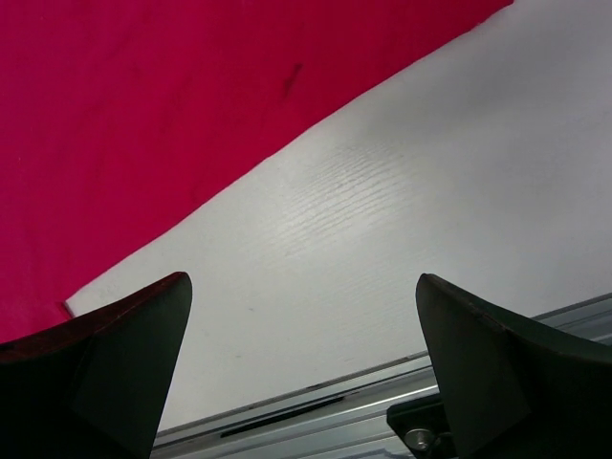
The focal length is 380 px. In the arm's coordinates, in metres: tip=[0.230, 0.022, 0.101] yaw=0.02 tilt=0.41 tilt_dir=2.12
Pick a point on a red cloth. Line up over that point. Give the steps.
Red cloth: at (139, 104)
Where the gripper would land: (333, 181)
Error right in the image ≈ -0.125 m
Error up in the image ≈ 0.042 m
Image right, in the arm's axes = (cos(yaw), sin(yaw)) = (cos(0.02), sin(0.02)) = (1.000, 0.020)
Image up, in the arm's axes = (-sin(yaw), cos(yaw)) = (-0.020, 1.000)
Move = error right · image right + error up · image up = -0.125 · (1.000, 0.020) + 0.042 · (-0.020, 1.000) = (-0.126, 0.040) m
Goal = tip + move = (0.230, 0.022) + (-0.126, 0.040) = (0.104, 0.062) m
Length of the move = √((-0.126)² + 0.040²) = 0.132 m
Lined up already (within 0.02 m)? 0.132 ≥ 0.02, so no
